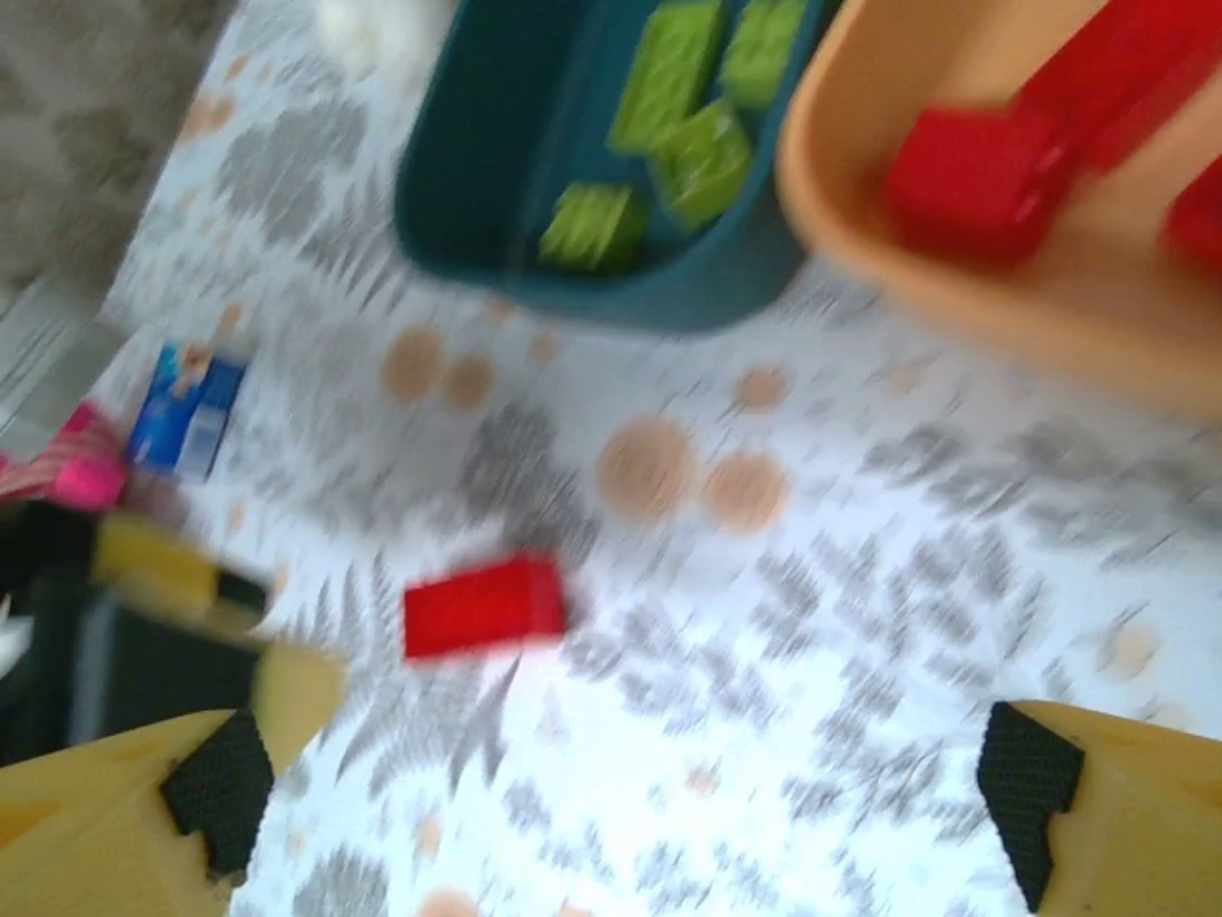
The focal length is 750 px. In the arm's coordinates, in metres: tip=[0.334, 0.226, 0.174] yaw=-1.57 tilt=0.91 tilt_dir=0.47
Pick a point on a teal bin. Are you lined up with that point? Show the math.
Teal bin: at (527, 85)
Going straight down, the gripper lands at: (885, 726)
Offset right in the image ≈ -0.114 m
Offset up in the image ≈ 0.277 m
Image right, in the arm's axes = (cos(yaw), sin(yaw)) = (cos(-1.57), sin(-1.57)) = (0.001, -1.000)
Image up, in the arm's axes = (-sin(yaw), cos(yaw)) = (1.000, 0.001)
Move = offset right · image right + offset up · image up = -0.114 · (0.001, -1.000) + 0.277 · (1.000, 0.001) = (0.277, 0.114) m
New position = tip + move = (0.334, 0.226) + (0.277, 0.114) = (0.611, 0.340) m
Length of the move = √(0.277² + 0.114²) = 0.300 m
Lined up (within 0.02 m)? 0.300 ≥ 0.02, so no
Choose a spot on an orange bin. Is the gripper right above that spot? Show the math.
Orange bin: at (1104, 310)
Going straight down, the gripper lands at: (885, 726)
Offset right in the image ≈ 0.079 m
Offset up in the image ≈ 0.113 m
Image right, in the arm's axes = (cos(yaw), sin(yaw)) = (cos(-1.57), sin(-1.57)) = (0.001, -1.000)
Image up, in the arm's axes = (-sin(yaw), cos(yaw)) = (1.000, 0.001)
Move = offset right · image right + offset up · image up = 0.079 · (0.001, -1.000) + 0.113 · (1.000, 0.001) = (0.113, -0.079) m
New position = tip + move = (0.334, 0.226) + (0.113, -0.079) = (0.447, 0.147) m
Length of the move = √(0.113² + (-0.079)²) = 0.138 m
Lined up (within 0.02 m)? 0.138 ≥ 0.02, so no
